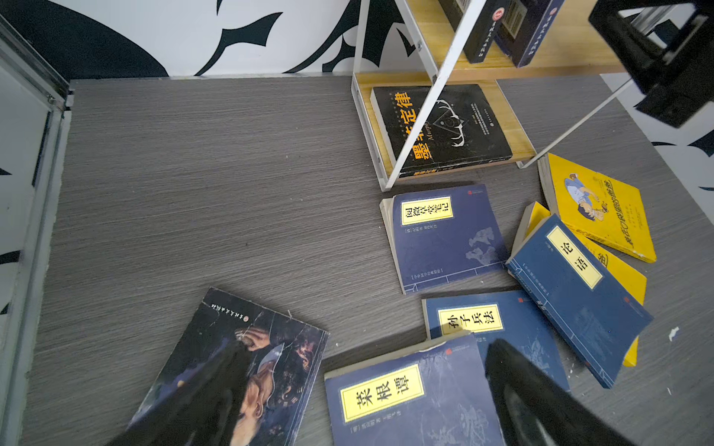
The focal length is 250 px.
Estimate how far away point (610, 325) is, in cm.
34.7
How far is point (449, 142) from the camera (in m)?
0.392
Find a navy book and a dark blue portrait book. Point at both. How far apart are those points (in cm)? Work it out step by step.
Navy book: pixel (598, 318), depth ≈ 34.8 cm
Dark blue portrait book: pixel (504, 314), depth ≈ 34.7 cm
Gap across the image ≈ 13.3 cm
Depth gap = 34.8 - 34.7 = 0.1 cm
Straight-line distance = √(gap across the image² + depth gap²) = √(13.3² + 0.1²) = 13.3 cm
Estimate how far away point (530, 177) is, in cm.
47.2
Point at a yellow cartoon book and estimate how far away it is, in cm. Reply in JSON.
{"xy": [598, 206], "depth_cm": 45.3}
